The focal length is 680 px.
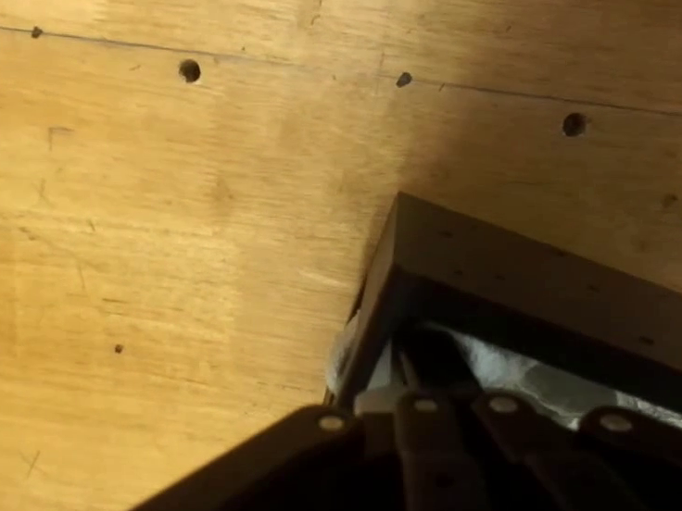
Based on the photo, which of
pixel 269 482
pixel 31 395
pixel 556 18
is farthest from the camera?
pixel 31 395

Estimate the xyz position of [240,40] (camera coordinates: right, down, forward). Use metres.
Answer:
(-0.042, -0.089, 0.283)

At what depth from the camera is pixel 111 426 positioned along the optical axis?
13.03 inches

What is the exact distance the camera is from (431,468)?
0.100m

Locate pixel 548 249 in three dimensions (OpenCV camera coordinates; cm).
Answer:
(8.1, -0.2, 27.2)

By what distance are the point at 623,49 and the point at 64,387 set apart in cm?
29.0

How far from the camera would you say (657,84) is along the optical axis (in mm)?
272

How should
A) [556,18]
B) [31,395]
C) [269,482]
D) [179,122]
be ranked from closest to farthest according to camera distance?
[269,482]
[556,18]
[179,122]
[31,395]

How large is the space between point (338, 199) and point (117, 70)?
0.110 metres

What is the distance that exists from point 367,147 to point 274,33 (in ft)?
0.196

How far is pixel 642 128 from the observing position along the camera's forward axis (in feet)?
0.905

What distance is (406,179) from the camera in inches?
11.38

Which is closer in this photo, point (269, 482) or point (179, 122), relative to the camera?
point (269, 482)

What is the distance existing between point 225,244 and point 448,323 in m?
0.161

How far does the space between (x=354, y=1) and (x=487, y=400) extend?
0.195 m

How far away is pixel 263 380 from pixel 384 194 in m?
0.104

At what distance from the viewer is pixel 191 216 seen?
302 mm

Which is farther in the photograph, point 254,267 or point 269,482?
point 254,267

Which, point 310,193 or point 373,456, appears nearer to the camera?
point 373,456

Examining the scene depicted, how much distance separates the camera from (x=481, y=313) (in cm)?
16.4

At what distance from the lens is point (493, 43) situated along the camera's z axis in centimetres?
27.4

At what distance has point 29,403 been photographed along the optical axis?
33.3 centimetres

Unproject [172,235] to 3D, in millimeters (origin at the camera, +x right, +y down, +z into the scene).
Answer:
(-76, -9, 305)
